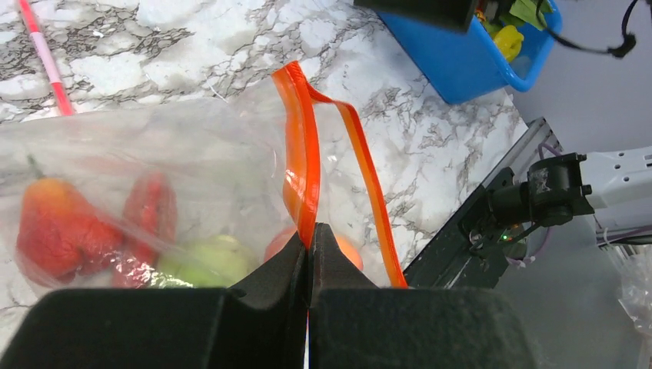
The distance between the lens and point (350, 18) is 509 mm.
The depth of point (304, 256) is 107 mm.
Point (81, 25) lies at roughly 313 mm from the camera.
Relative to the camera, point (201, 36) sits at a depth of 374 mm.
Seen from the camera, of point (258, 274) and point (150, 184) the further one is point (150, 184).
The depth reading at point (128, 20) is 337 mm.
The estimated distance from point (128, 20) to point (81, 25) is 42 mm.
